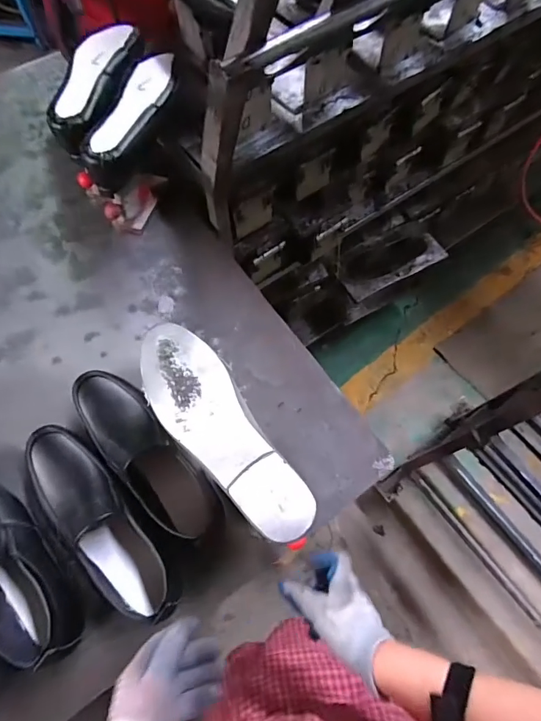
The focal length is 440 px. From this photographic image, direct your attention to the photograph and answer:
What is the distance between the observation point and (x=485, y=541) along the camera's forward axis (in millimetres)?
1262

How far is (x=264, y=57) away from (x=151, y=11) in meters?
0.505

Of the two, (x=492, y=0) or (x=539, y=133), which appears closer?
(x=492, y=0)

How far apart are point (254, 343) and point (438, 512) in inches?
33.46

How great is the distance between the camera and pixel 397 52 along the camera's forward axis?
32.71 inches

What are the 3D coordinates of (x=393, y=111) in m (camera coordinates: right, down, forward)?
(0.270, -0.546, 0.955)

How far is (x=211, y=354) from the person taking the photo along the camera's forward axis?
51.4 centimetres

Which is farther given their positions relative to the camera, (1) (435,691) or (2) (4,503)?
(2) (4,503)

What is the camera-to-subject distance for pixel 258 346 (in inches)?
28.42

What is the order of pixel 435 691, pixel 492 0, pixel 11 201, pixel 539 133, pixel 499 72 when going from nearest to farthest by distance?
pixel 435 691, pixel 11 201, pixel 492 0, pixel 499 72, pixel 539 133

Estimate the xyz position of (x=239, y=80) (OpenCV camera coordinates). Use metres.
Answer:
(-0.037, -0.334, 0.519)

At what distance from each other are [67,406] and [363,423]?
456 mm

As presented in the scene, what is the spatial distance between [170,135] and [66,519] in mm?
681

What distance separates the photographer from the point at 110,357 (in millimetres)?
703

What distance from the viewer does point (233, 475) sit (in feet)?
1.536

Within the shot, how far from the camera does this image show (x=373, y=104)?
860 millimetres

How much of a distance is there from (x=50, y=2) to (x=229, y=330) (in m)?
0.667

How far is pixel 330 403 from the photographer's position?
0.684 meters

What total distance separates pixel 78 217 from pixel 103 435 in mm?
456

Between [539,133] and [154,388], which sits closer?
[154,388]

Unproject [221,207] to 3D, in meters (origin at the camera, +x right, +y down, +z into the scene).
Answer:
(-0.090, -0.284, 0.805)

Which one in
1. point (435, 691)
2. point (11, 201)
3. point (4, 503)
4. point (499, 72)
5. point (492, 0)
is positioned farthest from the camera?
point (499, 72)

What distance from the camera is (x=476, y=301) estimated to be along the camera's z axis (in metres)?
1.568
